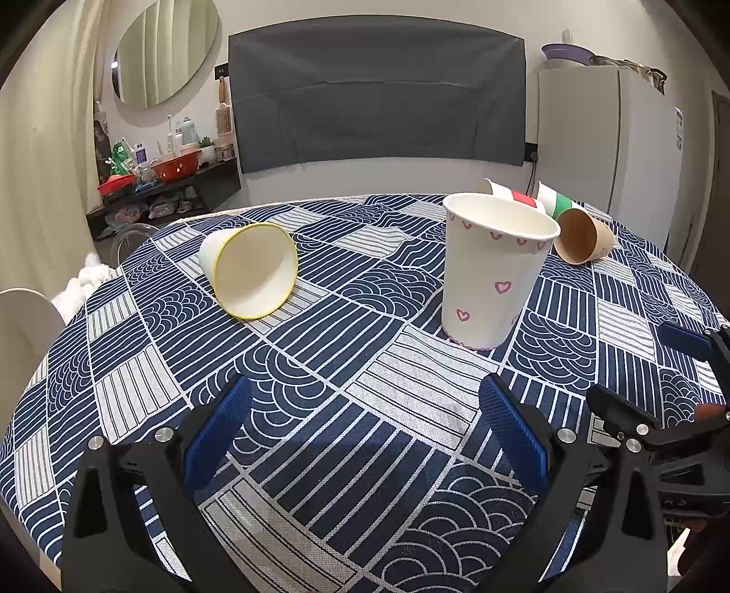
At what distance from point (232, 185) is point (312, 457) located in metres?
1.04

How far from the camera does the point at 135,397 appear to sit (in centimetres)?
14.2

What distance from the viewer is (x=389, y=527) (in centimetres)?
9.2

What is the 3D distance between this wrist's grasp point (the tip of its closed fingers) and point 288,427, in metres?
0.06

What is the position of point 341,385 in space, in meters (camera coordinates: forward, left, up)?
(0.162, 0.014, -0.053)

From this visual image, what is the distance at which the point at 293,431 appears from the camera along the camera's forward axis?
136mm

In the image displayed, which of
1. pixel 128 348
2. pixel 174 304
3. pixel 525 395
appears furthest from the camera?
pixel 174 304

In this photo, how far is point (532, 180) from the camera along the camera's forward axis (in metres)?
1.00

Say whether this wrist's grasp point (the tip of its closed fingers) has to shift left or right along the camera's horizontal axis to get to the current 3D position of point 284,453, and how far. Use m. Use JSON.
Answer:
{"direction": "left", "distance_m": 0.041}

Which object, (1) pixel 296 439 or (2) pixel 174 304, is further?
(2) pixel 174 304

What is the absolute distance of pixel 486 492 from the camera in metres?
0.10

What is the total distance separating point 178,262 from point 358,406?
0.31 m

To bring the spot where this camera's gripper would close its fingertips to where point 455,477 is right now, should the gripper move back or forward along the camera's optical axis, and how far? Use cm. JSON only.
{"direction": "back", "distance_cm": 2.0}

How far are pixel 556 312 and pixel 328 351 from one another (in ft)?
0.65

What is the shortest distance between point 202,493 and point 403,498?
10.0 centimetres

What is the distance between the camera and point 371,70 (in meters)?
0.76

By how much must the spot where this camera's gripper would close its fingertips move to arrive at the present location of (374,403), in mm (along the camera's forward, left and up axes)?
(20, -6, -25)

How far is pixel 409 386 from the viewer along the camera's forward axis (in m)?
0.16

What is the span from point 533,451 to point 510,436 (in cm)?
1.7

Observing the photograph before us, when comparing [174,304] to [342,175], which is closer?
[174,304]

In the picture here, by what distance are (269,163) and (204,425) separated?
1.08 m

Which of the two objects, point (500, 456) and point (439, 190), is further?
point (439, 190)

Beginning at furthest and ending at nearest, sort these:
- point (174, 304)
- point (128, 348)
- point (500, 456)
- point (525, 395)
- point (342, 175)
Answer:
point (342, 175) > point (174, 304) > point (128, 348) > point (525, 395) > point (500, 456)

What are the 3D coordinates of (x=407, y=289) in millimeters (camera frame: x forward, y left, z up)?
(243, -37, 7)

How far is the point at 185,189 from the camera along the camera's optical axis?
76.7 centimetres

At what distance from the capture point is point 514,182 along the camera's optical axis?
1016mm

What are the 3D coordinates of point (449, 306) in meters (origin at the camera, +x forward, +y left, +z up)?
(0.178, -0.055, -0.006)
